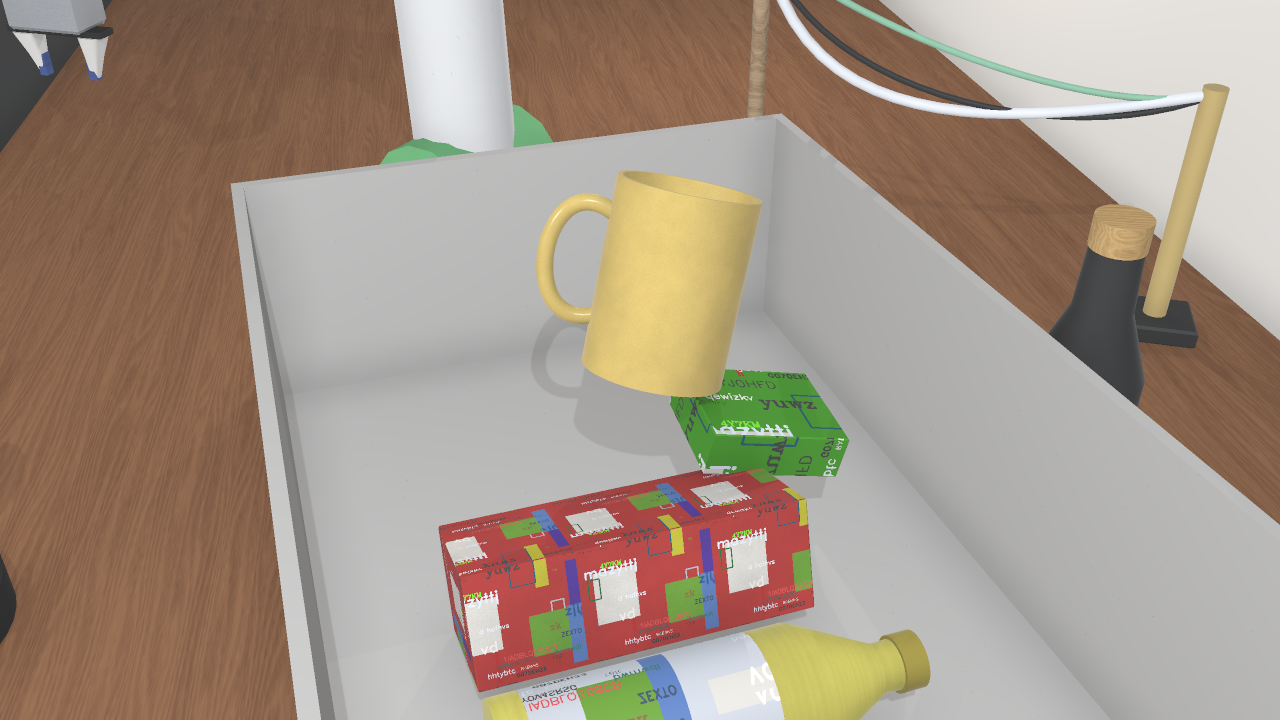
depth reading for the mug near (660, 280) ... 64.2 cm
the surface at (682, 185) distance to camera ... 70.8 cm
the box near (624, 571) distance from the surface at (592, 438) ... 22.1 cm
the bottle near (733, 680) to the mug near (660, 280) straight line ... 21.5 cm
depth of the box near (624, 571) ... 61.2 cm
